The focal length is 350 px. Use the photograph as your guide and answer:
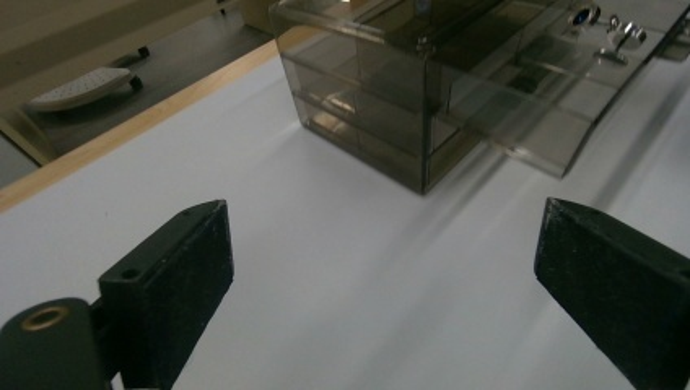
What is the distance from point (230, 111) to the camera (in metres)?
0.35

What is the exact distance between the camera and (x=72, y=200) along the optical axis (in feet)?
0.97

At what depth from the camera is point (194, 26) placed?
202.0cm

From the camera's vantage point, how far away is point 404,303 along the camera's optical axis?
0.650ft

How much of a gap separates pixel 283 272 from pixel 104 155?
0.761ft

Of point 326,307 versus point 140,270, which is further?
point 326,307

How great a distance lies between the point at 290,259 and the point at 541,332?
14.6 cm

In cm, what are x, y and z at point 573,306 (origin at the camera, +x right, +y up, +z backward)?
(5.4, -2.6, -8.3)

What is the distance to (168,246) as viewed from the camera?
0.233 feet

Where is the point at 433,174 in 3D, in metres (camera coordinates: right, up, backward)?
(0.059, 0.014, -0.237)

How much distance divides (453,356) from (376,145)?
13.8 centimetres

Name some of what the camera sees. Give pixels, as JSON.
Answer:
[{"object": "smoked clear drawer box", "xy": [383, 98]}]

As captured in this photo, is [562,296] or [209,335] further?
[209,335]

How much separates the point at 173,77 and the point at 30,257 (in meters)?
1.64

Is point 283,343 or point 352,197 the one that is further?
point 352,197

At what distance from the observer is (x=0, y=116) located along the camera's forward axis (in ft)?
3.39

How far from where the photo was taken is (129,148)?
33.0 centimetres

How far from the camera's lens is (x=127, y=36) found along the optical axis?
3.792ft
